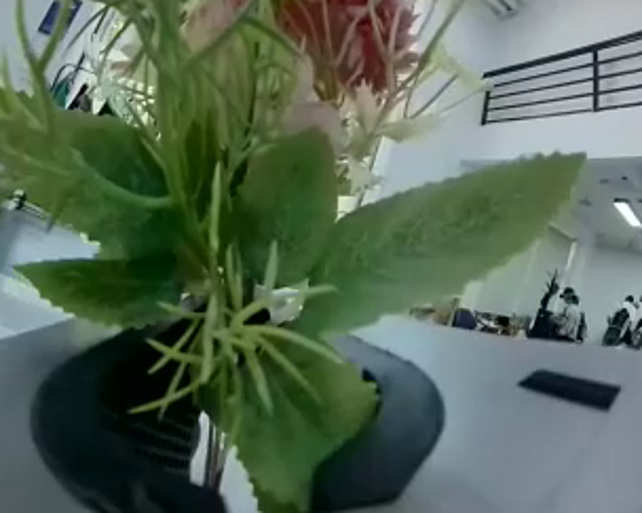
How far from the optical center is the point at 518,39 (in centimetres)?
394.8

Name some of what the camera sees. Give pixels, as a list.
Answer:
- leaves (252,239)

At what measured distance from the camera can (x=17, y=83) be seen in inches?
69.78

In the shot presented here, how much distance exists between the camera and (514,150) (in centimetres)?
397.3

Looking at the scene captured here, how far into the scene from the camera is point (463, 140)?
4364mm

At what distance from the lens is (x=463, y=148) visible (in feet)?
14.404
